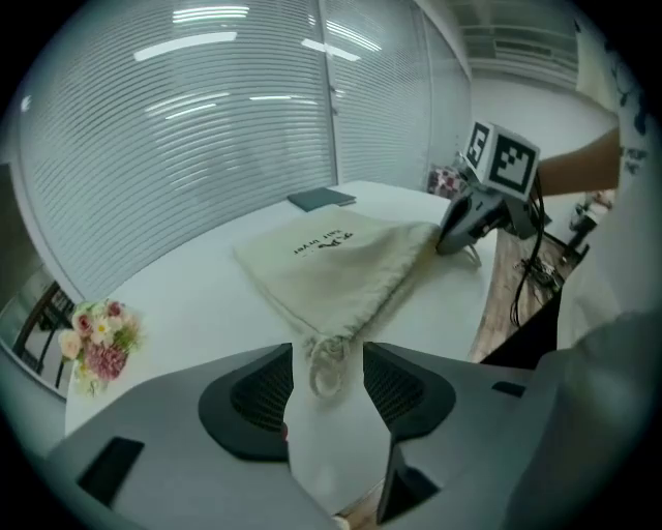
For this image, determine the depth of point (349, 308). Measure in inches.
The camera is 6.2 in from point (349, 308).
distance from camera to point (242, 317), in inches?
Roughly 6.5 in from the viewpoint.
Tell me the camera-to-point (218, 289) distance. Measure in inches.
Roughly 8.1 in from the viewpoint.
